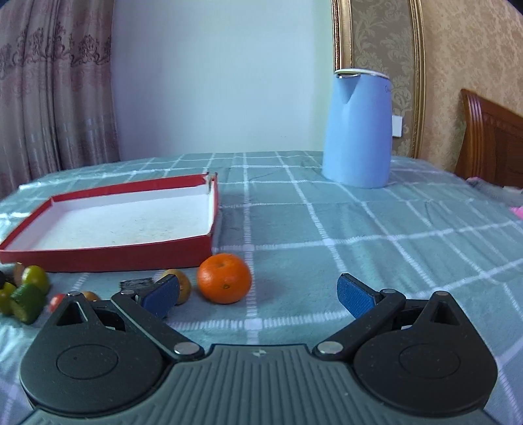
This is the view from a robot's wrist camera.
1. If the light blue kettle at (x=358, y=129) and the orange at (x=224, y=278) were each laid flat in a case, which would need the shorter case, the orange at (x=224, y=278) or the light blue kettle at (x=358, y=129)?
the orange
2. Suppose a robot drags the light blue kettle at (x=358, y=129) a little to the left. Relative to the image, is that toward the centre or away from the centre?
toward the centre
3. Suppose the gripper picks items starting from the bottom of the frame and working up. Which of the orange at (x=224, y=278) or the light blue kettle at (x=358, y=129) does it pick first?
the orange
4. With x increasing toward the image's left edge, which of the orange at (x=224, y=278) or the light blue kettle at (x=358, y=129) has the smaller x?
the light blue kettle
